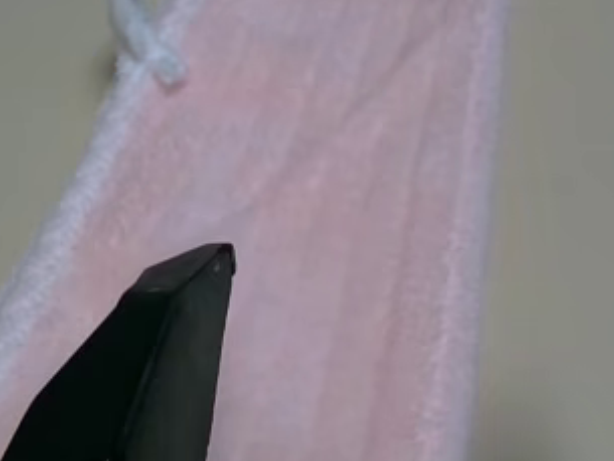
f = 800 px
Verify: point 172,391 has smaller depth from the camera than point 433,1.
yes
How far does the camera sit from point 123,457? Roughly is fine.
Point 123,457 sits about 0.08 m away.
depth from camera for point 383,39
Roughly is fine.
Looks like 0.26 m.
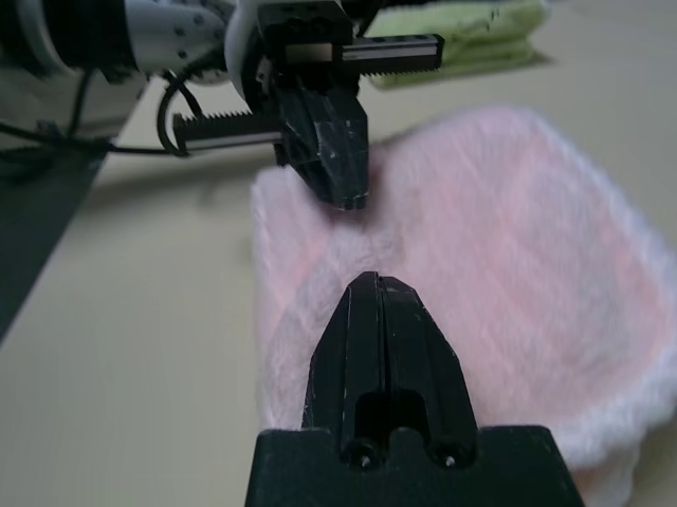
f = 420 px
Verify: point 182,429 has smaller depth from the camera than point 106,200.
yes
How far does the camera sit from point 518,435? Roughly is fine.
Point 518,435 sits about 0.06 m away.
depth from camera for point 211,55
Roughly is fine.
Looks like 0.25 m.
